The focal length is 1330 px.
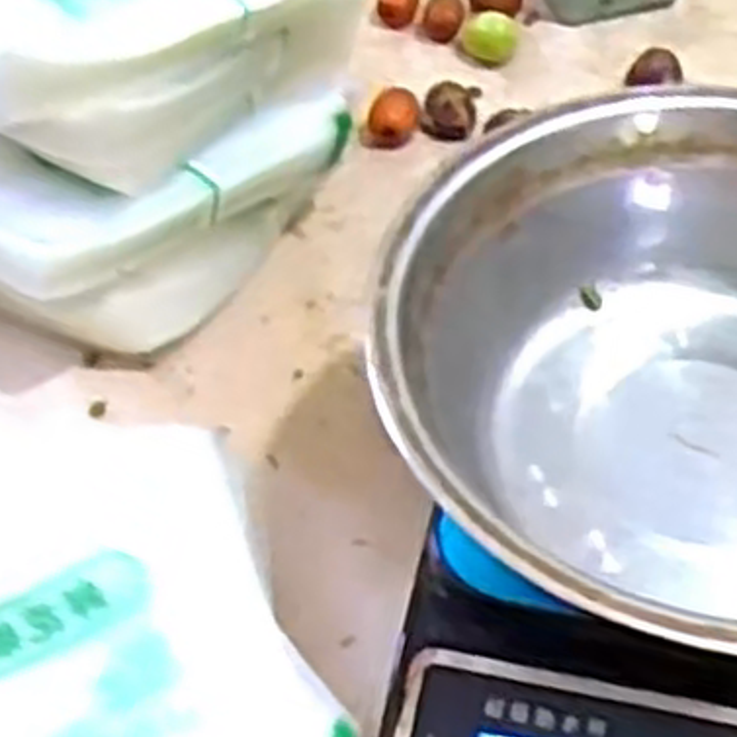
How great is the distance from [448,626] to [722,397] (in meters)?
0.112

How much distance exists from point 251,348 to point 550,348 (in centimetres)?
12.4

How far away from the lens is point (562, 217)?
16.46 inches

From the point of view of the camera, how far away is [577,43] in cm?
60.1

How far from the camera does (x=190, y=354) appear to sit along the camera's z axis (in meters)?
0.489

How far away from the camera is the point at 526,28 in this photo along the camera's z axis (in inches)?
23.77

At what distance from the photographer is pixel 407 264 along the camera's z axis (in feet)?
1.203

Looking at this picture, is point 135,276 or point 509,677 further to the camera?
point 135,276

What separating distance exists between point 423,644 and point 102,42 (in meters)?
0.206

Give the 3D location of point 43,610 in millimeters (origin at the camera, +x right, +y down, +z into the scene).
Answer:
(-95, 71, 392)

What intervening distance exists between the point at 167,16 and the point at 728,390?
0.689ft

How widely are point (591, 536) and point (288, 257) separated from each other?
0.193m

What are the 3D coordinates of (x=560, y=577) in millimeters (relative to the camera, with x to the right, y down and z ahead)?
(43, 47, 299)

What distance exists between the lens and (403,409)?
13.10 inches

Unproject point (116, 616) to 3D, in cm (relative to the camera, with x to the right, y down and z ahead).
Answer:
(-7.5, 7.4, 39.6)

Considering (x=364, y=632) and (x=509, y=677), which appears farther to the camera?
(x=364, y=632)

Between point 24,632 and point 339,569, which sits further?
point 339,569

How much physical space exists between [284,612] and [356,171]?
21.9cm

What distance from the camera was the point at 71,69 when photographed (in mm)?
402

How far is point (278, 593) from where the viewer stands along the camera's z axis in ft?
1.334

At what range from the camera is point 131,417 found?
47.0cm
